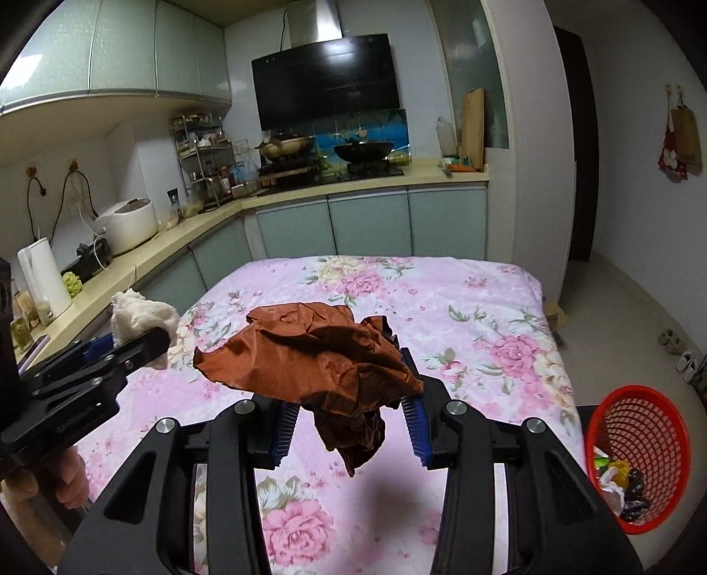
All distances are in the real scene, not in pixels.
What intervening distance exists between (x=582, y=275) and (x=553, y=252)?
112.2 cm

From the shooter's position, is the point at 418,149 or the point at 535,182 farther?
the point at 418,149

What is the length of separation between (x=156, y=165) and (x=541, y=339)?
1621 millimetres

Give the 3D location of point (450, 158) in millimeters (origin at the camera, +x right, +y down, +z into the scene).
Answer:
(585, -779, 1402)

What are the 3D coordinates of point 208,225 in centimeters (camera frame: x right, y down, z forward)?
(-56.6, -25.5, 95.1)

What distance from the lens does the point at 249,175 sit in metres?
1.558

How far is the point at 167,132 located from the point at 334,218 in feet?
3.589

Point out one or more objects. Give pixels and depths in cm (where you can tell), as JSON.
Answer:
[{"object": "crumpled rust-brown wrapper", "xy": [327, 354], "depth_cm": 7.9}, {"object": "kitchen counter", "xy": [155, 252], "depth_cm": 69.2}, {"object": "red mesh basket", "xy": [636, 425]}, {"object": "cloth", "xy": [486, 319], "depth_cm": 35.9}]

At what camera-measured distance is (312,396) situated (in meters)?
0.068

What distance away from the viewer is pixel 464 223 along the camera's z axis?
3.879 feet

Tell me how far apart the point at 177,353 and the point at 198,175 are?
1.311 m

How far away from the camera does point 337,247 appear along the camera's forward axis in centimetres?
130.0

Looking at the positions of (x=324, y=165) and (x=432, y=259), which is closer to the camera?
(x=432, y=259)

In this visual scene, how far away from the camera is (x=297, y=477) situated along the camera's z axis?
0.205 metres

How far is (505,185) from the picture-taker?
0.909 metres

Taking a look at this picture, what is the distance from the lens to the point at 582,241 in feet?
5.486

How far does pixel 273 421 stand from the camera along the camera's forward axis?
73 millimetres

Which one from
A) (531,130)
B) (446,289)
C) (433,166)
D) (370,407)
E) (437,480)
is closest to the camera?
(370,407)
